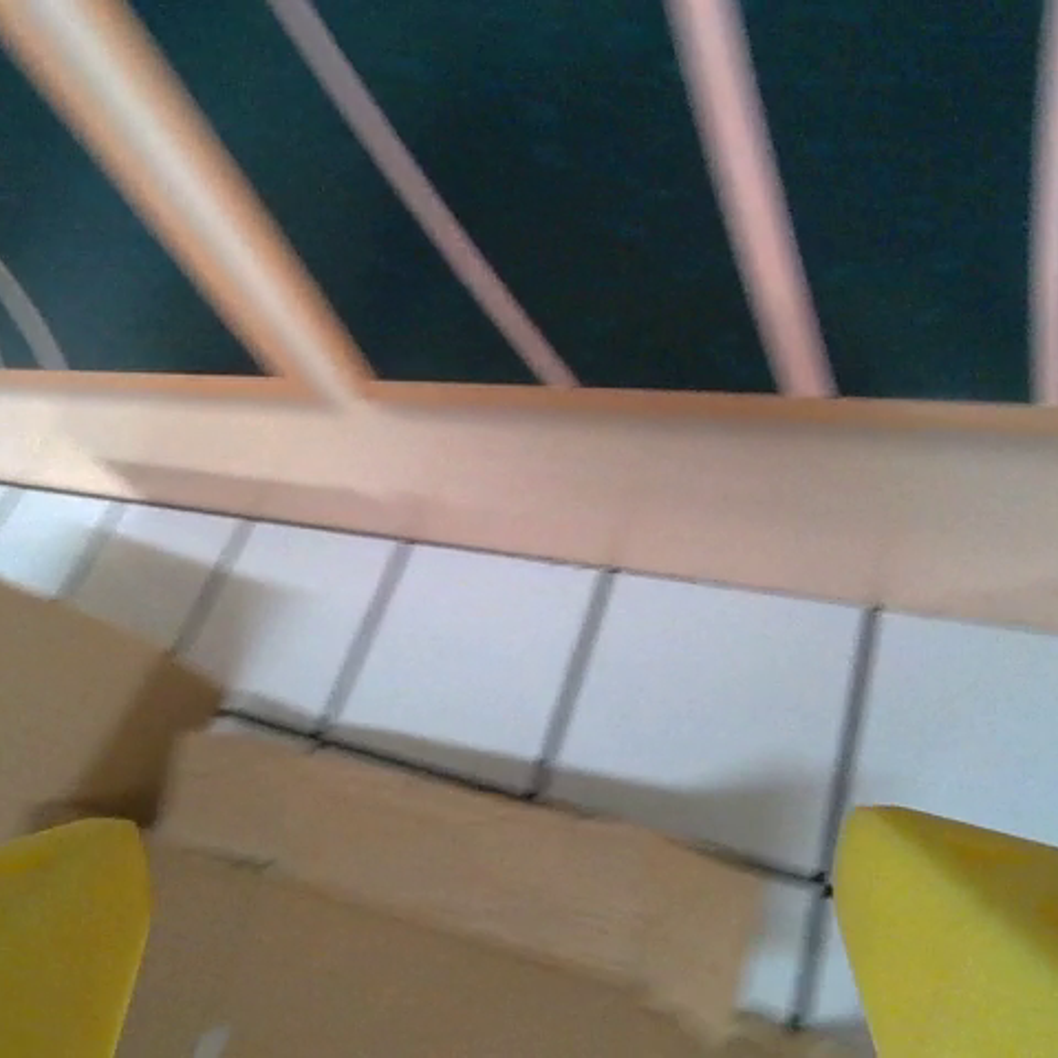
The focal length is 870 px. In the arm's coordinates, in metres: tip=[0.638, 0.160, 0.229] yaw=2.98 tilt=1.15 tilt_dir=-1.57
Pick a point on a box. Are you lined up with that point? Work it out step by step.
Box: pixel (29, 706)
Where the gripper would land if it went straight down: below the picture
Gap right in the picture ≈ -0.261 m
Gap up in the picture ≈ 0.140 m
Picture right, in the arm's axes = (cos(yaw), sin(yaw)) = (cos(2.98), sin(2.98)) = (-0.987, 0.161)
Picture up, in the arm's axes = (-sin(yaw), cos(yaw)) = (-0.161, -0.987)
Move = gap right · picture right + gap up · picture up = -0.261 · (-0.987, 0.161) + 0.140 · (-0.161, -0.987) = (0.235, -0.180) m
Goal = tip + move = (0.638, 0.160) + (0.235, -0.180) = (0.873, -0.020) m
Distance to move = √(0.235² + (-0.180)²) = 0.296 m
Lined up (within 0.02 m)? 0.296 ≥ 0.02, so no
